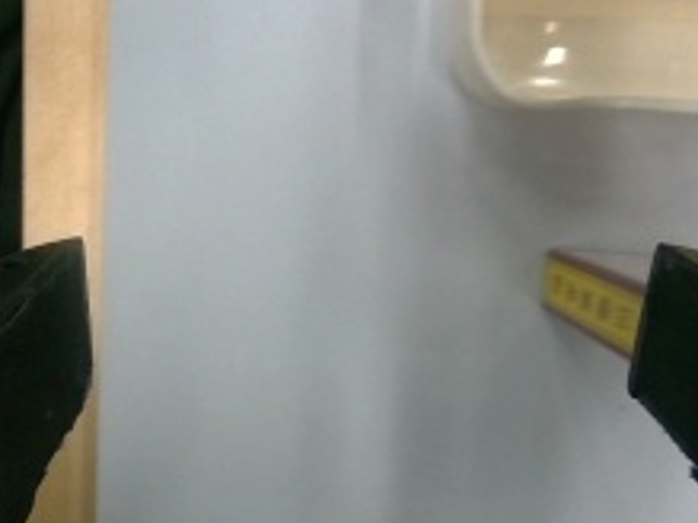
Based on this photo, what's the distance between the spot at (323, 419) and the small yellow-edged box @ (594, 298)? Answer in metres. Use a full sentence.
The direct distance between the spot at (323, 419) and the small yellow-edged box @ (594, 298) works out to 0.109 meters.
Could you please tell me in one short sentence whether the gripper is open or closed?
The gripper is open.
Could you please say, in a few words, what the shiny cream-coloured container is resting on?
A light grey surface.
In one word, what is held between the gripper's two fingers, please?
Nothing
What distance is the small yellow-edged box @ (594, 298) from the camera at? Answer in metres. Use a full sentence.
Relative to the camera, the small yellow-edged box @ (594, 298) sits at a depth of 0.230 meters.
